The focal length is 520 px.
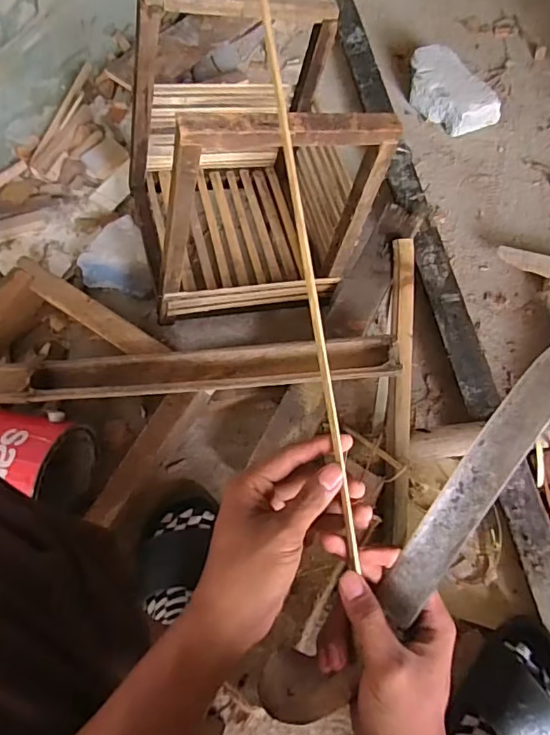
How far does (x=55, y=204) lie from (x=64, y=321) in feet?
0.826

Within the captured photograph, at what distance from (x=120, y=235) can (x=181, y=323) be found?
181mm

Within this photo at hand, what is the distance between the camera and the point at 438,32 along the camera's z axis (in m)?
1.142

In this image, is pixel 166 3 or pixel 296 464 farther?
pixel 166 3

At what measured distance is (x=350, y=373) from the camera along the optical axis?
0.714m

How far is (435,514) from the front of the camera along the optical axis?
0.366 meters

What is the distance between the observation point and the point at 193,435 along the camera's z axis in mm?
832

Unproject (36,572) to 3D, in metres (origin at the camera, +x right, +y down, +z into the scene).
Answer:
(-0.166, 0.141, 0.385)

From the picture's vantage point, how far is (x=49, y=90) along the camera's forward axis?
1.041 meters

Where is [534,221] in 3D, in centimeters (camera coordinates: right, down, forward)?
(49.4, -27.8, 95.3)

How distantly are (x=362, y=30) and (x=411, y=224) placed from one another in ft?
1.813

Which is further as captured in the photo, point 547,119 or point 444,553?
point 547,119

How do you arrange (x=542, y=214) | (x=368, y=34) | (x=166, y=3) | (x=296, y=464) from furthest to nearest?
1. (x=368, y=34)
2. (x=542, y=214)
3. (x=166, y=3)
4. (x=296, y=464)

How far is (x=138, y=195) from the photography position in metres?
0.905

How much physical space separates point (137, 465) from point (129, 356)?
15.3cm

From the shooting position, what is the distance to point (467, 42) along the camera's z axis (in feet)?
3.707

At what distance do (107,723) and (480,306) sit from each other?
31.05 inches

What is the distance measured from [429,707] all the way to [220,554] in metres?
0.164

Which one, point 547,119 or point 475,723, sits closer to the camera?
point 475,723

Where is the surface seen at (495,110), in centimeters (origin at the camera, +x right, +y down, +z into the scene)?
(44.5, -52.0, 99.1)

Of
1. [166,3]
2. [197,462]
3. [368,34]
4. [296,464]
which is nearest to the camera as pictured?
[296,464]

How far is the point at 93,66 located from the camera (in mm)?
1080

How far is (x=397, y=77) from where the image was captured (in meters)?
1.093
